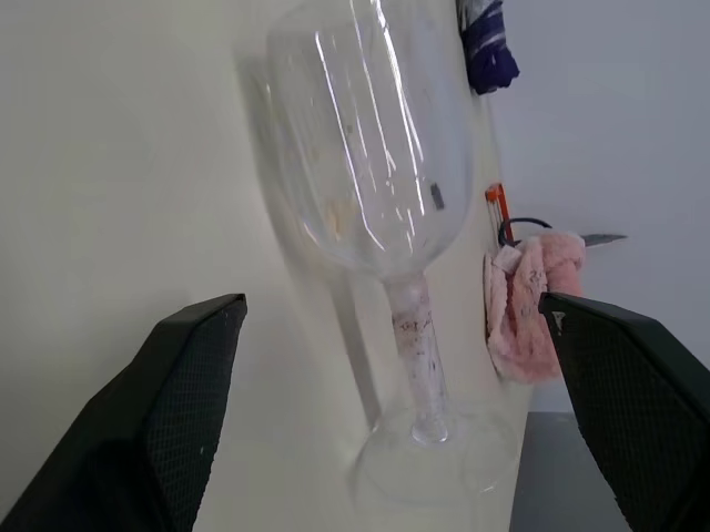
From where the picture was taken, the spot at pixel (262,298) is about 0.14m away.
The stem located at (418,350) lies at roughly 0.17m from the camera.
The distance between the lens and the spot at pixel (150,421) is 0.06m.
